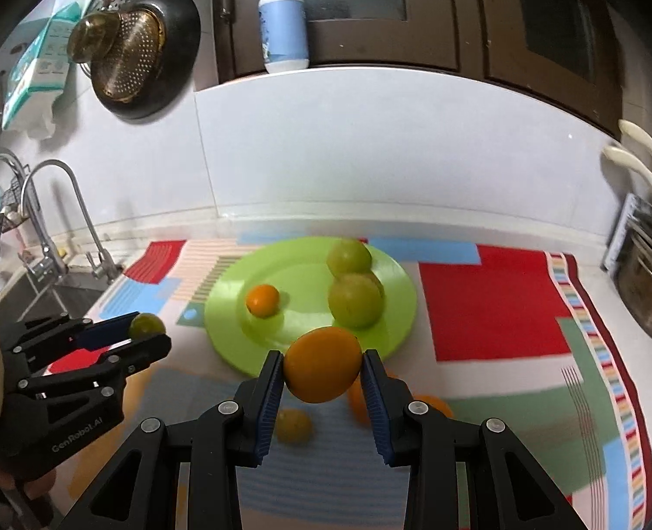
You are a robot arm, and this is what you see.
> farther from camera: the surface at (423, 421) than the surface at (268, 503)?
no
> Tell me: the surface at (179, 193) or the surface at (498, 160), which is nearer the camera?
the surface at (498, 160)
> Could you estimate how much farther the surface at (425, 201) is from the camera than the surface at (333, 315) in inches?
approx. 4.0 inches
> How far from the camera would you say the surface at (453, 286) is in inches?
approx. 11.4 inches
